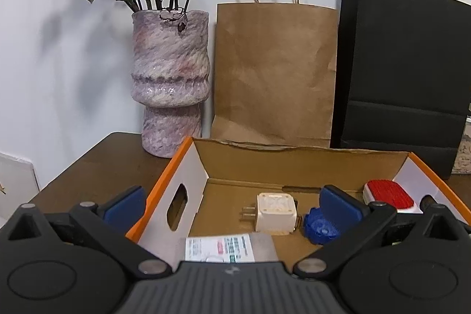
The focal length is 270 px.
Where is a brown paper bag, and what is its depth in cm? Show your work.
Position in the image: (274, 52)
Edges: (215, 47), (336, 52)
Span in pixels = √((336 − 215)² + (52 − 47)²) = 121 px
Physical span ≈ 20.3 cm
Depth = focal length × physical span ÷ span in pixels = 270 × 20.3 ÷ 121 = 45.3 cm
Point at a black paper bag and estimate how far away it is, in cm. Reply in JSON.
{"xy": [408, 42], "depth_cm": 34.5}
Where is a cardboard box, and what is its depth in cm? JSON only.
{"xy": [219, 177], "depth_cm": 37.8}
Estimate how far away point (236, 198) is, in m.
0.351
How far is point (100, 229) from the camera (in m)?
0.074
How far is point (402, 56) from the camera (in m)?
0.352
